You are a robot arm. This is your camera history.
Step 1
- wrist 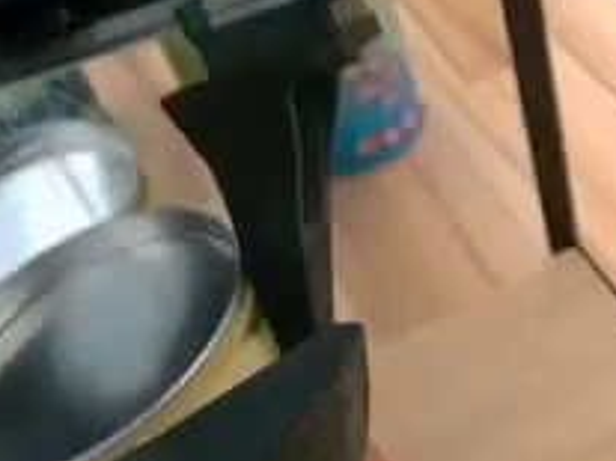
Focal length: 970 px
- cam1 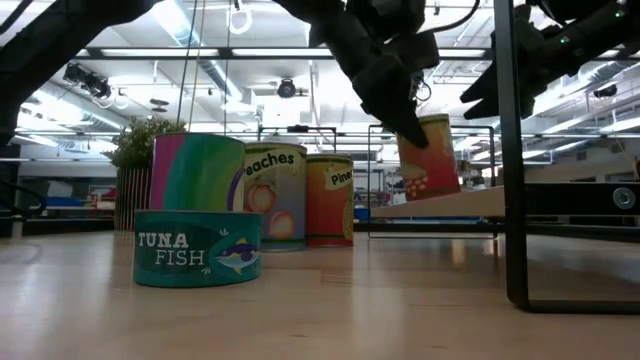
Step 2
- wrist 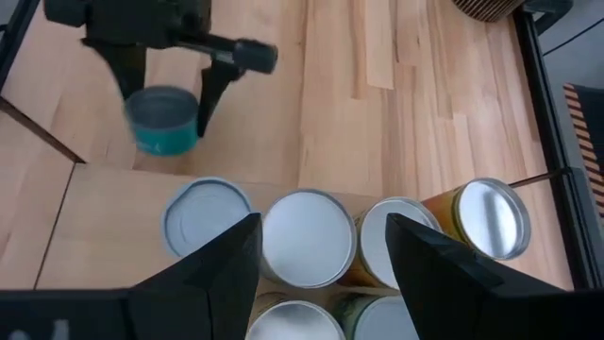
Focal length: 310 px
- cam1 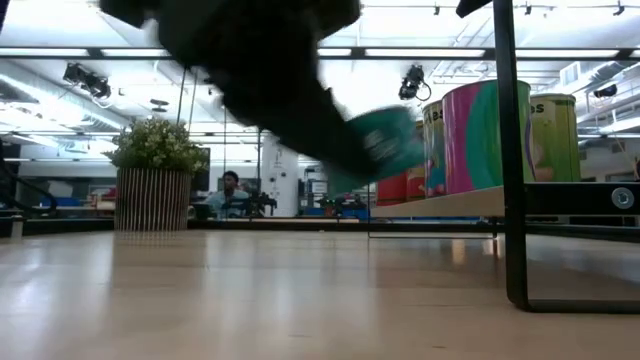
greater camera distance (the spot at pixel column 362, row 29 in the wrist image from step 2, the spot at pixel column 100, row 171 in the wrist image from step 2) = the spot at pixel column 362, row 29 in the wrist image from step 2
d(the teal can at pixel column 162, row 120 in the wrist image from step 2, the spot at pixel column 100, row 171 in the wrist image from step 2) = 7.9 centimetres
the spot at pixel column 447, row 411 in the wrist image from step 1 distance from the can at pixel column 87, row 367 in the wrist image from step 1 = 11.8 centimetres
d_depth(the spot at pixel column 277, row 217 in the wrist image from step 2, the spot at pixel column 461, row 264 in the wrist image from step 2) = 14.2 centimetres
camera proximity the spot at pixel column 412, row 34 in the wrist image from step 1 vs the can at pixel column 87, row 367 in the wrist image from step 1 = the can at pixel column 87, row 367 in the wrist image from step 1
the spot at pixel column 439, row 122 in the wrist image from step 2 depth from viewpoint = 44.8 centimetres
